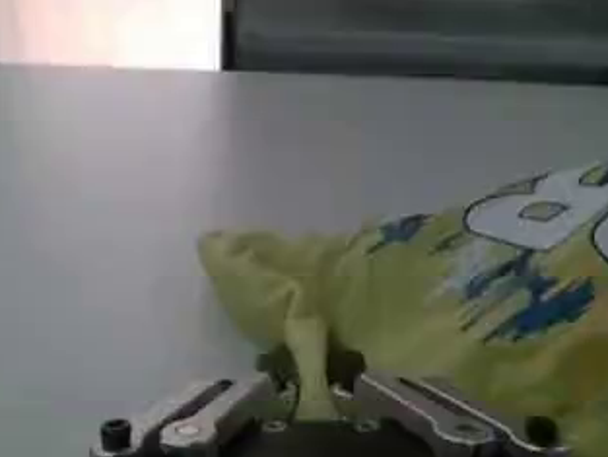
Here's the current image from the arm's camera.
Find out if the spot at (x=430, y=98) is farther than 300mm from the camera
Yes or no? Yes.
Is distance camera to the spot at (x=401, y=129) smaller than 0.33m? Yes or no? No.
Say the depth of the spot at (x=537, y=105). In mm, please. I'd estimate 566mm.
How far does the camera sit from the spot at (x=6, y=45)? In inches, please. Around 65.4in.
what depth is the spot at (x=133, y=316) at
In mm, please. It's 252mm away.
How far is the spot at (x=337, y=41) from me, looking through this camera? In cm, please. Maybe 113.3cm.
